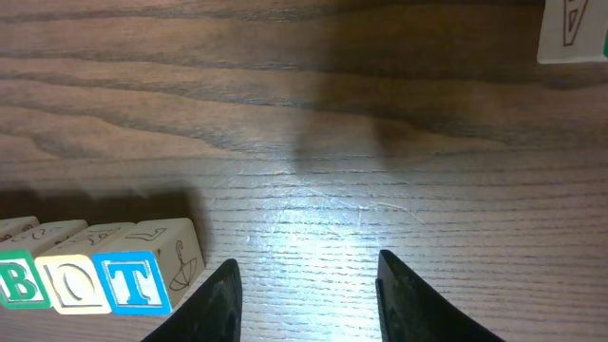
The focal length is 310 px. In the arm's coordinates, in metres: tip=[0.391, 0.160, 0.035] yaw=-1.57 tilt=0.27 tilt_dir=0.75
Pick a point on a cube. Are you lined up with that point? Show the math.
Cube: at (64, 264)
Going straight down, the gripper lands at: (319, 226)
Gap right in the image ≈ -0.104 m
Gap up in the image ≈ -0.014 m
Image right, in the arm's axes = (cos(yaw), sin(yaw)) = (cos(-1.57), sin(-1.57)) = (0.001, -1.000)
Image up, in the arm's axes = (-sin(yaw), cos(yaw)) = (1.000, 0.001)
Move = gap right * image right + gap up * image up = -0.104 * (0.001, -1.000) + (-0.014) * (1.000, 0.001) = (-0.014, 0.104) m
Goal = tip + move = (0.391, 0.160) + (-0.014, 0.104) = (0.377, 0.264) m
Distance to move = sqrt((-0.014)^2 + 0.104^2) = 0.105 m
Lined up (within 0.02 m)? 0.105 >= 0.02, so no
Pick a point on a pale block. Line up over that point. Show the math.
Pale block: at (575, 18)
Going straight down, the gripper lands at: (319, 226)
Gap right in the image ≈ 0.073 m
Gap up in the image ≈ 0.077 m
Image right, in the arm's axes = (cos(yaw), sin(yaw)) = (cos(-1.57), sin(-1.57)) = (0.001, -1.000)
Image up, in the arm's axes = (-sin(yaw), cos(yaw)) = (1.000, 0.001)
Move = gap right * image right + gap up * image up = 0.073 * (0.001, -1.000) + 0.077 * (1.000, 0.001) = (0.077, -0.073) m
Goal = tip + move = (0.391, 0.160) + (0.077, -0.073) = (0.468, 0.087) m
Distance to move = sqrt(0.077^2 + (-0.073)^2) = 0.106 m
Lined up before moving (within 0.02 m)? 0.106 >= 0.02, so no
